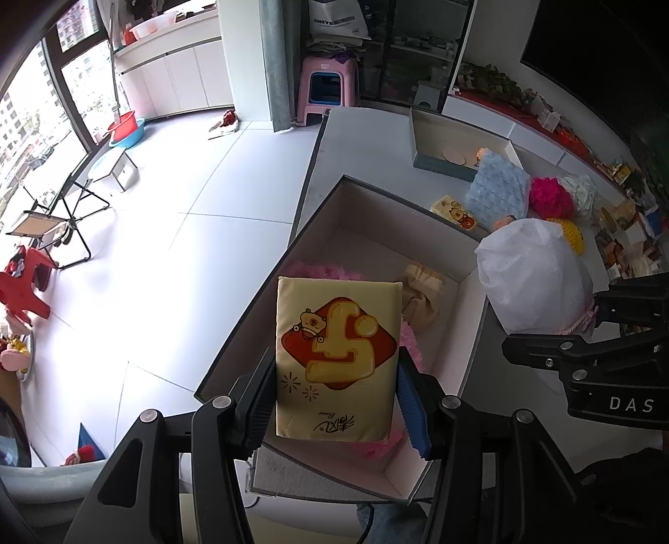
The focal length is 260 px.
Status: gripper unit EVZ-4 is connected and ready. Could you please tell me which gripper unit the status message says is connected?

The connected gripper unit is EVZ-4.

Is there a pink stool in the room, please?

Yes, there is.

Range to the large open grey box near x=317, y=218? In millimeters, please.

The camera is 266mm from the large open grey box near x=317, y=218.

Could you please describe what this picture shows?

A black gripper holds a cream-yellow pack with a red and gold design above an open box on a grey table, in a bright room with a tiled floor and large windows.

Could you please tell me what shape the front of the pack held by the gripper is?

Roughly rectangular.

